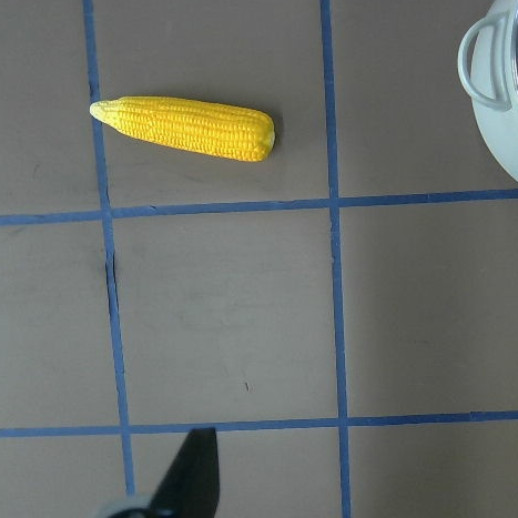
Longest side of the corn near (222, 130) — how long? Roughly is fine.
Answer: 19 cm
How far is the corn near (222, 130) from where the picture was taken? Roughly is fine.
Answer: 48 cm
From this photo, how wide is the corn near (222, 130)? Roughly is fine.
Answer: 5 cm
